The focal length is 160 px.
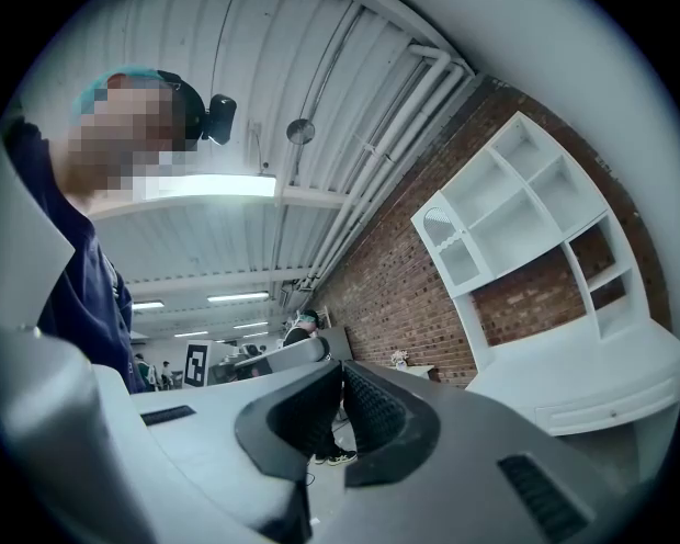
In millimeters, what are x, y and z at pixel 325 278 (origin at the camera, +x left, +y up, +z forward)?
(313, -128, 3475)

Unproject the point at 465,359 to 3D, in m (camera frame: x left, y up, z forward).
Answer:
(-1.039, -0.725, 1.071)

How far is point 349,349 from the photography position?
2.648 meters

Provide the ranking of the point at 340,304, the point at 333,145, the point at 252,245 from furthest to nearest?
the point at 340,304, the point at 252,245, the point at 333,145

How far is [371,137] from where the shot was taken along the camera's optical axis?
139.8cm

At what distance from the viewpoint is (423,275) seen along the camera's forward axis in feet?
4.720

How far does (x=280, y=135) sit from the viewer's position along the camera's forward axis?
1179mm

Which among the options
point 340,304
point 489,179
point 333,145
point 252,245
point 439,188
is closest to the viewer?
point 489,179

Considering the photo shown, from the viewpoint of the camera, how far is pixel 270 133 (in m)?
1.127

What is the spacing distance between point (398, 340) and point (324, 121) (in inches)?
92.71

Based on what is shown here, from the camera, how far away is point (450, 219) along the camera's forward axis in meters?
0.880

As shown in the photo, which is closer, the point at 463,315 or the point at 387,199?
the point at 463,315

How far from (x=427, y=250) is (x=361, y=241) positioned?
3.428 ft

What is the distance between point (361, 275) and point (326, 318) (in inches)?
60.62

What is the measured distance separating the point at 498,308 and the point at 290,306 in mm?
4654

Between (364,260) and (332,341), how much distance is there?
4.698 feet

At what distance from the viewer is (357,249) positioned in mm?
2399

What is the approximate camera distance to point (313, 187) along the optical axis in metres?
1.832

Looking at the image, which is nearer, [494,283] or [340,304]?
[494,283]

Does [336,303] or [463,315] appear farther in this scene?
[336,303]

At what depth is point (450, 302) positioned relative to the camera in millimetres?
1211

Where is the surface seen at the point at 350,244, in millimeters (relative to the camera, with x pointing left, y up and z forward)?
(-158, 429, 2508)

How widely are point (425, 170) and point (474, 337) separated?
1448 mm
